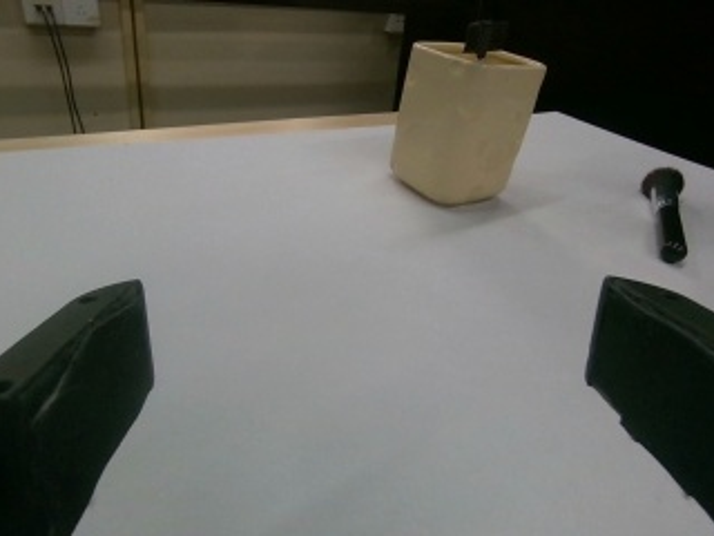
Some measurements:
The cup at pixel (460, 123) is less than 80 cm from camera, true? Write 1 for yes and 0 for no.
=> 1
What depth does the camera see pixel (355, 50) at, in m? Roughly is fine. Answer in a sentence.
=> Pixel (355, 50) is at a depth of 1.75 m.
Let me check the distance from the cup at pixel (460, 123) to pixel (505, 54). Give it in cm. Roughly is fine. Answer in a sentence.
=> The distance of the cup at pixel (460, 123) from pixel (505, 54) is about 9 cm.
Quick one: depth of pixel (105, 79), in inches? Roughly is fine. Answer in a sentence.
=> Measured from the camera, pixel (105, 79) is 50 in away.
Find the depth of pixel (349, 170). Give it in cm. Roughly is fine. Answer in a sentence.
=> Pixel (349, 170) lies at roughly 43 cm from the camera.
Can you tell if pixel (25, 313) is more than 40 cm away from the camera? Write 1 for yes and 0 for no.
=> 0
